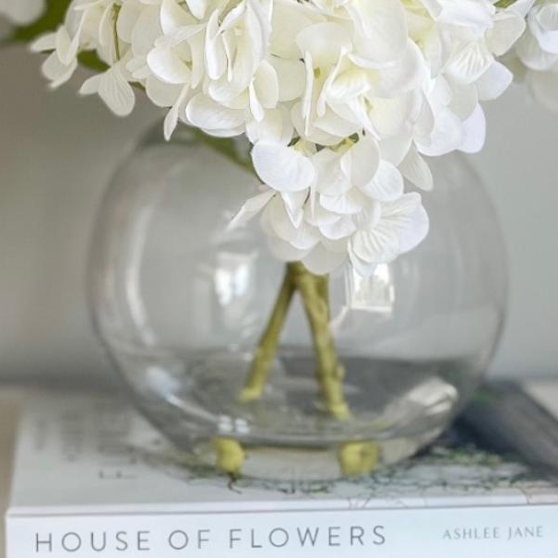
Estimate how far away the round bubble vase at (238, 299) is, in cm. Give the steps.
Opposite edges: (90, 305), (506, 305)
Physical size ≈ 24.0 cm
Apparent size = 506 - 90 = 416 px
Focal length ≈ 1420 px
Depth = focal length × physical size / apparent size = 1420 × 24.0 / 416 = 81.9 cm
